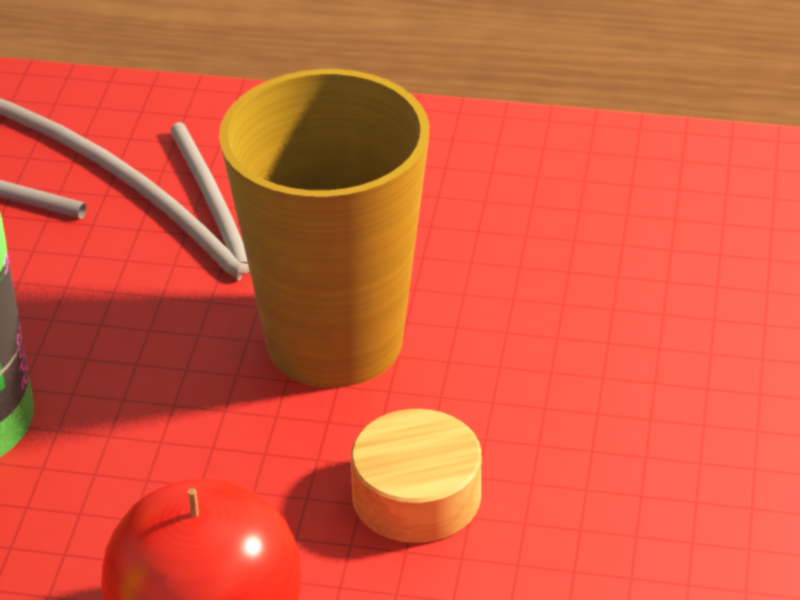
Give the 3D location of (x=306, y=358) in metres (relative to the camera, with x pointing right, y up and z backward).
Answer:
(-0.033, -0.021, -0.787)

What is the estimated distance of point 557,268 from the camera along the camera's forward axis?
0.844 m

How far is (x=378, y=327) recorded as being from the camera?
781mm

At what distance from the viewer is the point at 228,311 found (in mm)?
828

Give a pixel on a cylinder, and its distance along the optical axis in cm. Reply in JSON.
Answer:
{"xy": [416, 475], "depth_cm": 73.3}

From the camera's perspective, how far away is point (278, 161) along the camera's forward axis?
0.788 meters

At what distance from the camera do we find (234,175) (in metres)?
0.740

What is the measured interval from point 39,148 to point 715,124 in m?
0.277

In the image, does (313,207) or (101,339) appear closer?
(313,207)

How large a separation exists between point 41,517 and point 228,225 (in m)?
0.157

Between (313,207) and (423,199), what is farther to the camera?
(423,199)

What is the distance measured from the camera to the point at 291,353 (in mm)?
789

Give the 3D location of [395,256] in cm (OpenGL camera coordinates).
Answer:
(-0.2, 1.5, -76.1)

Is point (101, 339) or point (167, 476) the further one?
point (101, 339)

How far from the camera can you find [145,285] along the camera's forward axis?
33.07 inches

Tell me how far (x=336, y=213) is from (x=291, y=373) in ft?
0.292

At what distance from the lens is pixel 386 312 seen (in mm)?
778

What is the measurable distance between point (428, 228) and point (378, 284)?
4.06 inches
